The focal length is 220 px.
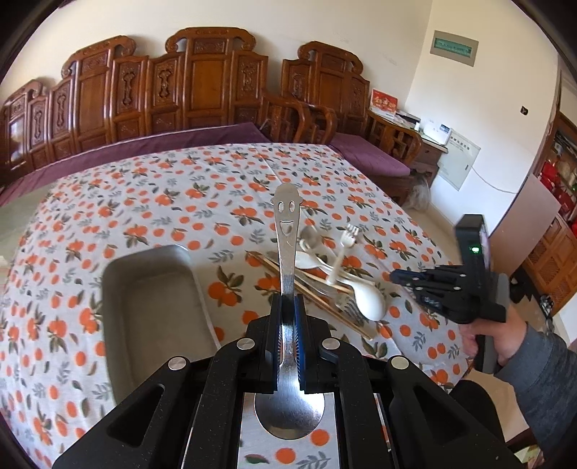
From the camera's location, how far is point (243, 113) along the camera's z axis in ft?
3.671

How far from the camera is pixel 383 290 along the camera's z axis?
33.2 cm

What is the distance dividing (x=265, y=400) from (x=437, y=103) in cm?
213.2

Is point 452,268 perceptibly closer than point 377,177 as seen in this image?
Yes

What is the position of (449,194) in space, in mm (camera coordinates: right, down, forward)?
(1319, -414, 1431)

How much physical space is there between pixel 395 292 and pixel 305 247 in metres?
0.169

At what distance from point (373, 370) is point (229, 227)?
0.338 meters

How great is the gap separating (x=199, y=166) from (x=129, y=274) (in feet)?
1.183

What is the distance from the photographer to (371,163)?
3.302 ft

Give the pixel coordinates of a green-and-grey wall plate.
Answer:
(455,47)

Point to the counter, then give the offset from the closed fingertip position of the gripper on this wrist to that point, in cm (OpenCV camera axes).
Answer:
[144,202], offset (-29.3, -12.2, 24.8)

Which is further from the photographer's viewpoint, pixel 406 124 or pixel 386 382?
pixel 406 124

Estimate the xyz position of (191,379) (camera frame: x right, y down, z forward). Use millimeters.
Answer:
(-34, 47, 63)

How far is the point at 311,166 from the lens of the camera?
0.612 meters

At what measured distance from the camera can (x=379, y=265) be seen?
1.219 feet

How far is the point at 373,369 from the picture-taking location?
7.1cm

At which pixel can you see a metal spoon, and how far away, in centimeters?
(286,231), 11.5 centimeters

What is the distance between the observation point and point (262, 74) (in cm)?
101.6

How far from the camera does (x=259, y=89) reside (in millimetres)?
1066

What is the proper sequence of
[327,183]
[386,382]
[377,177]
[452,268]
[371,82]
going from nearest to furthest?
[386,382] < [452,268] < [327,183] < [377,177] < [371,82]
